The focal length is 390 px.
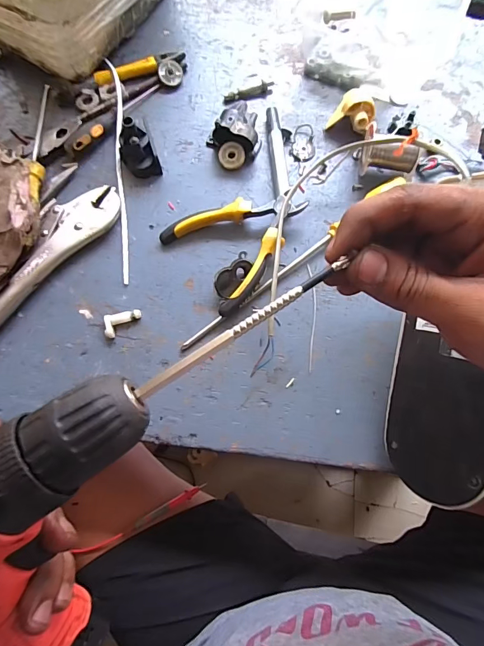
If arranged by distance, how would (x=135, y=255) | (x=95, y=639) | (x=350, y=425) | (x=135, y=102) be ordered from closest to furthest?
(x=95, y=639)
(x=350, y=425)
(x=135, y=255)
(x=135, y=102)

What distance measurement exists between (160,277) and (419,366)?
0.272 meters

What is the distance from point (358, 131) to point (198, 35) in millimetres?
255

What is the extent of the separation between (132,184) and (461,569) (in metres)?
0.591

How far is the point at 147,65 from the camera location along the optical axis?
0.487 metres

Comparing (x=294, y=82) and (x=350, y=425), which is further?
(x=294, y=82)

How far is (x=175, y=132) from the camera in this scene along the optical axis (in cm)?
47.3

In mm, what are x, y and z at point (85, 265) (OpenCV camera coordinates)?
(-171, -63, 428)

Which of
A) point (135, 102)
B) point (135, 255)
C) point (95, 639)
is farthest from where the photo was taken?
point (135, 102)

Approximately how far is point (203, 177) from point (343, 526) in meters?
0.728

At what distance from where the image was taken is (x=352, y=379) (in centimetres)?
39.2

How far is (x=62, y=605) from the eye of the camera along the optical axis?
22.7cm

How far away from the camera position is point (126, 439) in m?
0.171

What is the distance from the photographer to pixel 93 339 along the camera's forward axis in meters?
0.406

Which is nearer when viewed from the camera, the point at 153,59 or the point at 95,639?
the point at 95,639

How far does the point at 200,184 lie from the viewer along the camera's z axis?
0.455 m

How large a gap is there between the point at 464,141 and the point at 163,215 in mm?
369

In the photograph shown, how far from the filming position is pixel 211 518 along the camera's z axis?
507 millimetres

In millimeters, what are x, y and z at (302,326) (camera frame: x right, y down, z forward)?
(64, 4, 407)

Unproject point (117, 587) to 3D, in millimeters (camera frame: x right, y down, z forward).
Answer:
(-136, 290, 425)

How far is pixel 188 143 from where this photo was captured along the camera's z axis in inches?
18.47

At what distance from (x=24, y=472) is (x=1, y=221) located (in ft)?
1.034
